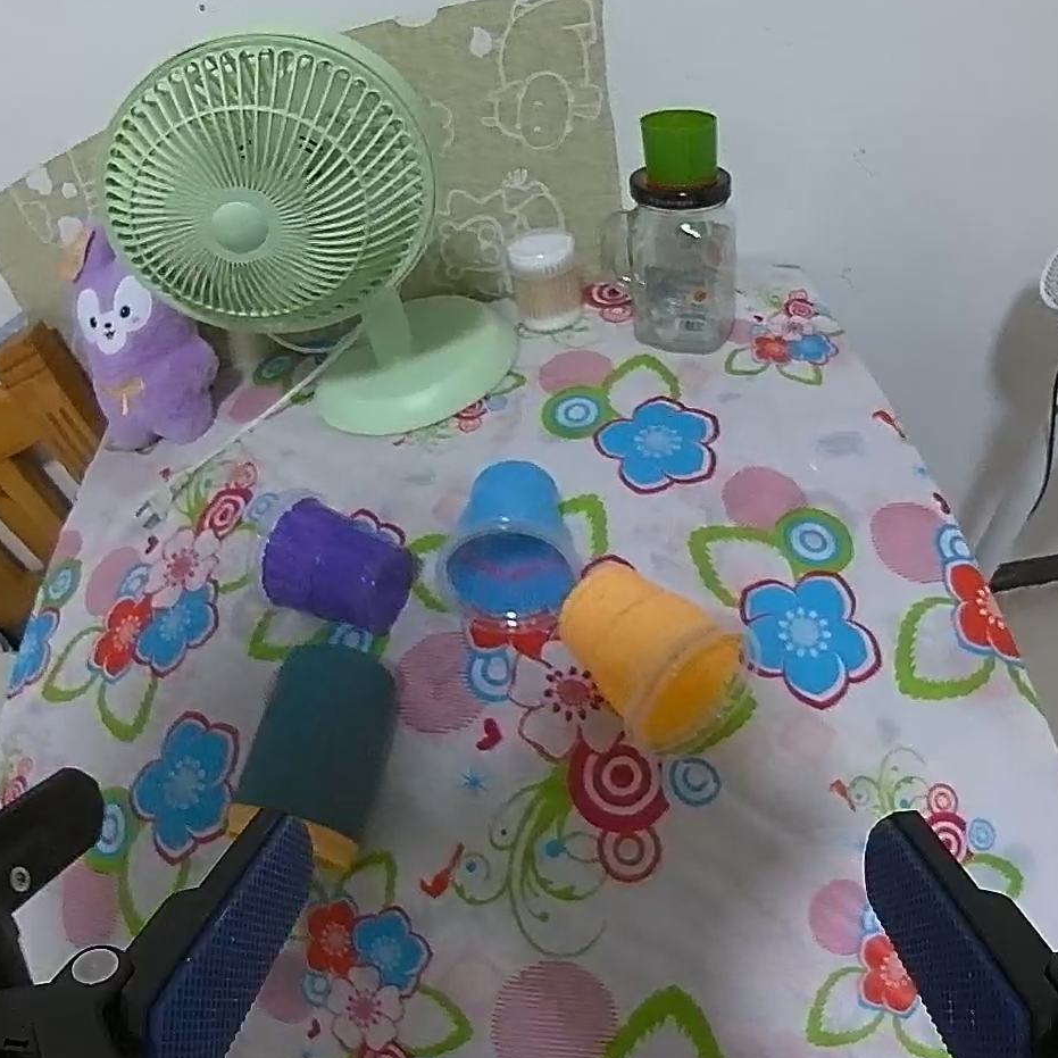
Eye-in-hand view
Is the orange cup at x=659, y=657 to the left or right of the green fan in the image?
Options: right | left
right
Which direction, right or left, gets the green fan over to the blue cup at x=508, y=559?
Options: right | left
right
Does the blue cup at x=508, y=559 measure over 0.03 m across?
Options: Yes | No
Yes
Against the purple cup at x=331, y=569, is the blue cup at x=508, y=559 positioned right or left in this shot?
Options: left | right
right
